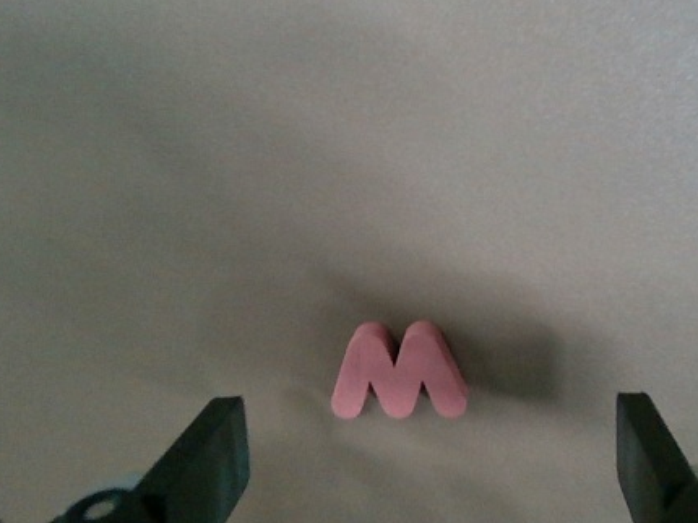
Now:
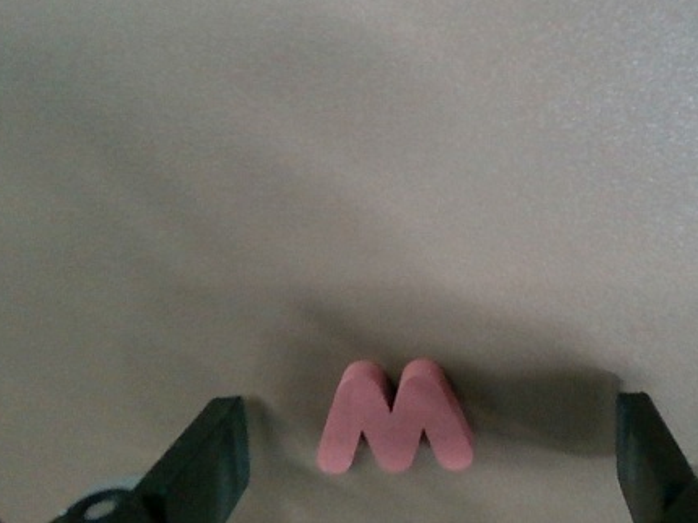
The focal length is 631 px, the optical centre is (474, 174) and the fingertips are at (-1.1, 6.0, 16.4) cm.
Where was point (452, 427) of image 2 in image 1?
[447, 381]
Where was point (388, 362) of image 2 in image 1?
[392, 322]
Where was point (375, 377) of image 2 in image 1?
[381, 336]
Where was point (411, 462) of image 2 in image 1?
[412, 410]
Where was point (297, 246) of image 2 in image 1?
[313, 222]
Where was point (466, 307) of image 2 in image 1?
[461, 276]
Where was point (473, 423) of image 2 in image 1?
[467, 376]
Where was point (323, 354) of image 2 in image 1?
[336, 314]
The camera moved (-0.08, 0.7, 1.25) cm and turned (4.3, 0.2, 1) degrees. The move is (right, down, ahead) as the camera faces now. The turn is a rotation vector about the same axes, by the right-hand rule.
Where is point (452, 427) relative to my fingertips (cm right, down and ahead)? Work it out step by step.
In image 1: (447, 381)
Lens distortion: small
Corrected for the turn = (447, 381) rotated by (-4.3, -0.2, -1) degrees = (448, 435)
Disparity in y = 435 - 427 = 8 px, too small to triangulate
Depth by eye ~ 14.4 cm
Right of the camera = (x - centre x) * depth / focal length = (452 - 474) * 14.4 / 631 = -0.5 cm
Down from the camera = (y - centre y) * depth / focal length = (427 - 174) * 14.4 / 631 = 5.8 cm
From the fingertips = (right, down, depth) - fingertips = (-0.5, 5.8, 14.4) - (-1.1, 6.0, 16.4) = (0.6, -0.2, -2.0) cm
Between the fingers? yes
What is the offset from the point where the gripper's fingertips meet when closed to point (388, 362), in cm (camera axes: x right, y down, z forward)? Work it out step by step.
In image 1: (392, 322)
Lens distortion: small, but the parallax is too slight for a reliable depth
Depth by eye ~ 15.0 cm
Right of the camera = (x - centre x) * depth / focal length = (388 - 474) * 15.0 / 631 = -2.0 cm
Down from the camera = (y - centre y) * depth / focal length = (362 - 174) * 15.0 / 631 = 4.5 cm
From the fingertips = (right, down, depth) - fingertips = (-2.0, 4.5, 15.0) - (-1.1, 6.0, 16.4) = (-0.9, -1.5, -1.4) cm
Between the fingers? maybe
